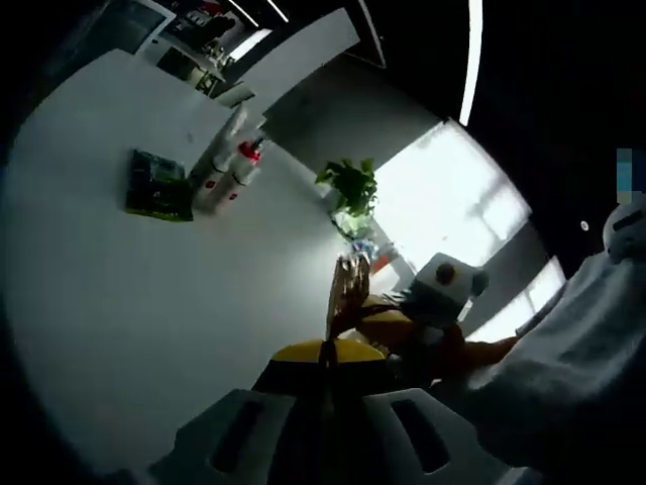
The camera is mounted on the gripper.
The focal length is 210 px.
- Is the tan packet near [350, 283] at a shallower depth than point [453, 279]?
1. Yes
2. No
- 1
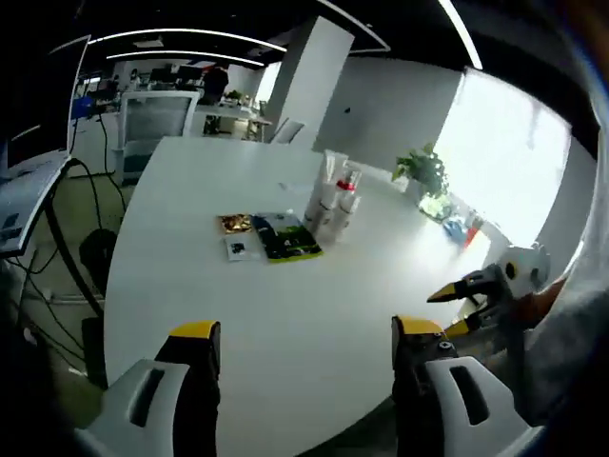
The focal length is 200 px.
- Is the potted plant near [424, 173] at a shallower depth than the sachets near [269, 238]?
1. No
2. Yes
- 1
